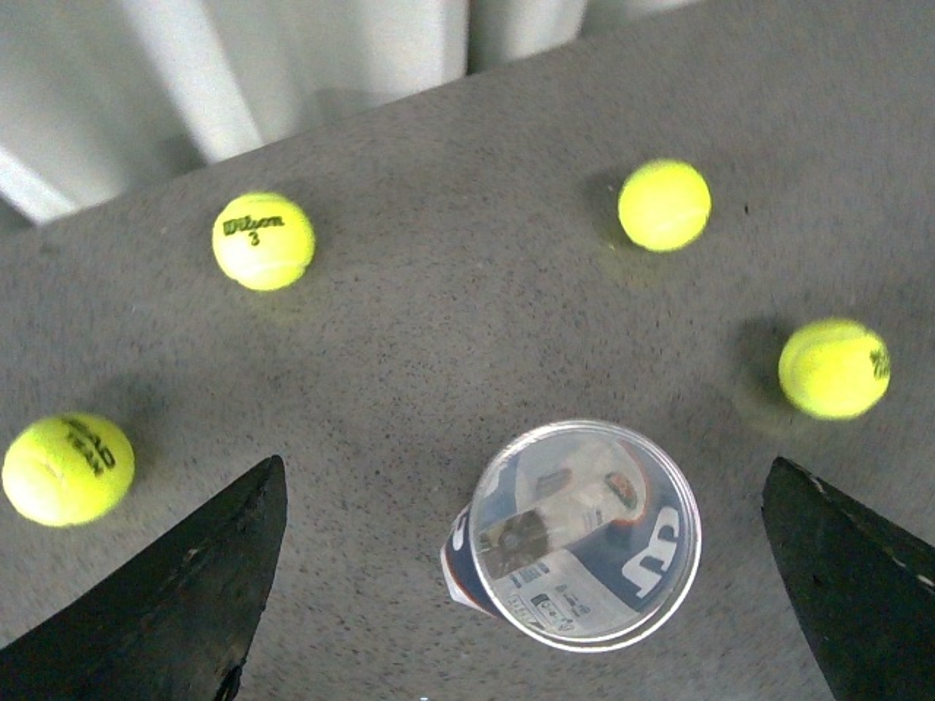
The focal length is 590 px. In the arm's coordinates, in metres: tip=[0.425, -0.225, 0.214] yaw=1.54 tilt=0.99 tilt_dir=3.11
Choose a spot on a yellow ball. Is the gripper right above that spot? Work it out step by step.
Yellow ball: at (69, 463)
Going straight down, the gripper lands at: (469, 606)
Gap right in the image ~ -0.235 m
Gap up in the image ~ 0.068 m
Image right, in the arm's axes = (cos(yaw), sin(yaw)) = (cos(1.54), sin(1.54)) = (0.031, 1.000)
Image up, in the arm's axes = (-sin(yaw), cos(yaw)) = (-1.000, 0.031)
Move = gap right * image right + gap up * image up = -0.235 * (0.031, 1.000) + 0.068 * (-1.000, 0.031) = (-0.075, -0.233) m
New position = tip + move = (0.425, -0.225) + (-0.075, -0.233) = (0.350, -0.458) m
Distance to move = sqrt((-0.075)**2 + (-0.233)**2) = 0.245 m
Lined up (within 0.02 m)? 0.245 >= 0.02, so no
